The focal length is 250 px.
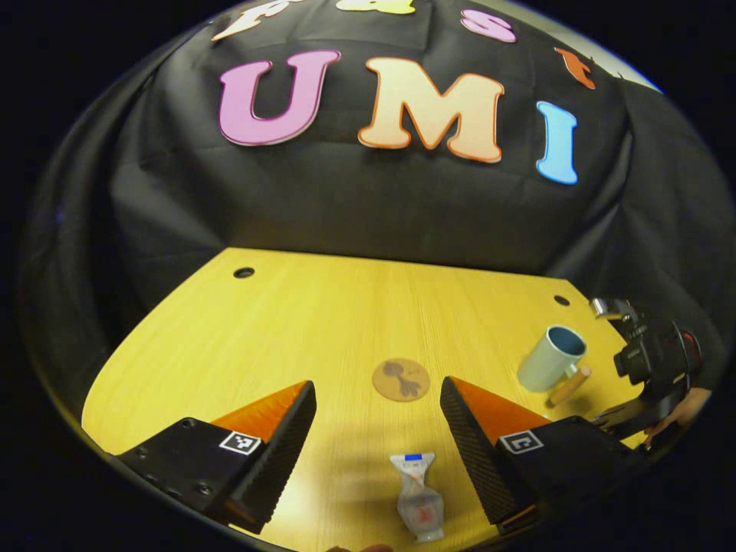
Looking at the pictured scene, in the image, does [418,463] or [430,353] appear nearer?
[418,463]

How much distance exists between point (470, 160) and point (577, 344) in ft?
1.584

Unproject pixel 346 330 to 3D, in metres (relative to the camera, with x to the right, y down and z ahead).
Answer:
(-0.035, 0.103, 0.395)

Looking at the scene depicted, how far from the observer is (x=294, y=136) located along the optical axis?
44.3 cm

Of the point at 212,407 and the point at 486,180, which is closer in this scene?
the point at 212,407

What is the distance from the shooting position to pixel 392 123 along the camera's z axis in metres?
0.435

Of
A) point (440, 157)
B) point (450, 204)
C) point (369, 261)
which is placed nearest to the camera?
point (440, 157)

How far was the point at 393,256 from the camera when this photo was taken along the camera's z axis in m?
0.640

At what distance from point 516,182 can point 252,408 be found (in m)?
0.677

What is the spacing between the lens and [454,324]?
418 mm

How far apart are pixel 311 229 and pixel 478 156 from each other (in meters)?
0.453

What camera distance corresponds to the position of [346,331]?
0.392 metres

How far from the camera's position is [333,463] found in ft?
0.612

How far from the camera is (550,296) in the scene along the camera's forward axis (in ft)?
1.757

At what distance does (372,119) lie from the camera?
430mm

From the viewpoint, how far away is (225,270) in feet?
1.707

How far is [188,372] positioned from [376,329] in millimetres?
315

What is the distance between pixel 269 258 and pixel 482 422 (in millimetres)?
610

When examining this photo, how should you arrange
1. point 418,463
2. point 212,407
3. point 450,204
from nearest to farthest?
point 418,463, point 212,407, point 450,204

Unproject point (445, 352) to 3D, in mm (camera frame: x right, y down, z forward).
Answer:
(121, 136, 355)

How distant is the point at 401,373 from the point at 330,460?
16.6 centimetres

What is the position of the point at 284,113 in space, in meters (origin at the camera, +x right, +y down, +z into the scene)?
(-0.190, -0.406, 0.407)

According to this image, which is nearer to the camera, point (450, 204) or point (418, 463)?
point (418, 463)
